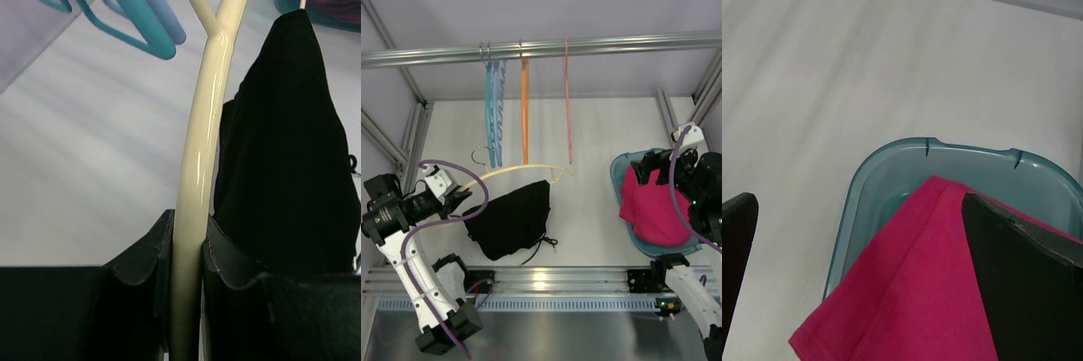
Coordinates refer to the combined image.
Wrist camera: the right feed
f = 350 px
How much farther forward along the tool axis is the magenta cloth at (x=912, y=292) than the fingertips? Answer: I'd say 37 mm.
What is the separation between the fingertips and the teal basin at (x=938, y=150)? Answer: Around 249 mm to the teal basin at (x=938, y=150).
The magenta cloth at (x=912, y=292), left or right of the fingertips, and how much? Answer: For the magenta cloth at (x=912, y=292): 49 mm right.
